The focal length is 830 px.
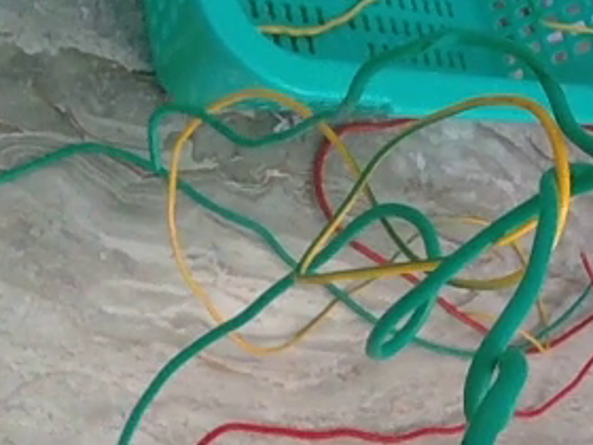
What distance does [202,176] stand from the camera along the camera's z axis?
0.346 metres

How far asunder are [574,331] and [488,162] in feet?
0.344

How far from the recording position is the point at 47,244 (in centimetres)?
30.7

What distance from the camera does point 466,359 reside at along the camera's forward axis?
393 mm

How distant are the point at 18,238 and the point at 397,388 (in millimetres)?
167

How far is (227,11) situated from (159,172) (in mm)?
106

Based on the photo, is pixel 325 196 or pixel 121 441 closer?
pixel 121 441

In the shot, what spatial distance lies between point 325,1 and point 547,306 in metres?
0.196

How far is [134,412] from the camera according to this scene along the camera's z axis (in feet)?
1.002

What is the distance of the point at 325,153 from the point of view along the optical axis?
1.239 feet

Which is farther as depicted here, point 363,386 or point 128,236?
point 363,386

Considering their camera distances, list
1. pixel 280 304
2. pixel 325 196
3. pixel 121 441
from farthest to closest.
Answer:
1. pixel 325 196
2. pixel 280 304
3. pixel 121 441

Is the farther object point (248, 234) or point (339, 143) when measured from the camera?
point (339, 143)

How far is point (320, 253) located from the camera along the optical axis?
362mm

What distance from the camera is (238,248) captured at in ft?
1.132

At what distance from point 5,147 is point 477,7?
0.267 metres

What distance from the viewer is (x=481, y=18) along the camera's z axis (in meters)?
0.456

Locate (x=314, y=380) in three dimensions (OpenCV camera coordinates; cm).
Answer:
(0.8, 6.5, 34.7)

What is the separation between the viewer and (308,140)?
37.8 centimetres

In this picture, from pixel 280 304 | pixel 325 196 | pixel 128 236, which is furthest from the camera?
pixel 325 196

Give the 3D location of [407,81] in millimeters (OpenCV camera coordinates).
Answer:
(37, -46, 271)

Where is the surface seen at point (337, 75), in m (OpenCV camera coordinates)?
(0.013, -0.045, 0.256)

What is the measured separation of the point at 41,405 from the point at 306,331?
10.7cm
